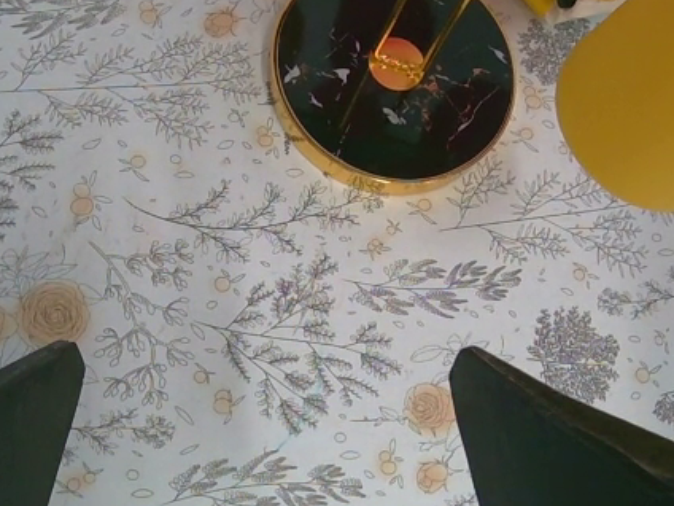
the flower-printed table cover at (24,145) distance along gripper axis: 212 mm
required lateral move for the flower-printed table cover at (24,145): left
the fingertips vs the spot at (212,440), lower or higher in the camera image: higher
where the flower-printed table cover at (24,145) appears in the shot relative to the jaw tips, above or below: above
